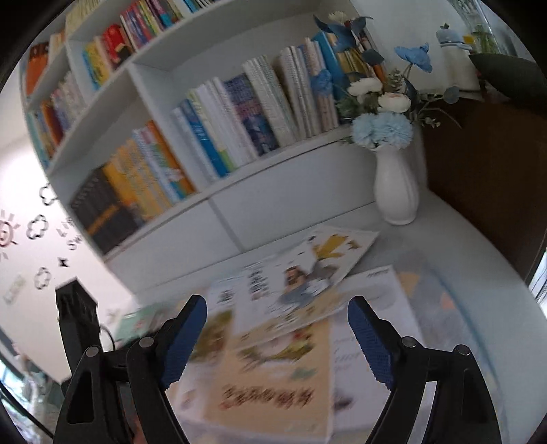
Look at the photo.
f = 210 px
### Report the depth value at the white bookcase near (218, 204).
Approximately 453 mm.

### Depth to the white book near (396, 307), please.
Approximately 195 mm.

### Which of the red title near (269, 396) and the point at (207, 257) is the camera farther from?
The point at (207, 257).

### The green-covered book near (136, 320) is how far from the camera?
Approximately 438 mm.

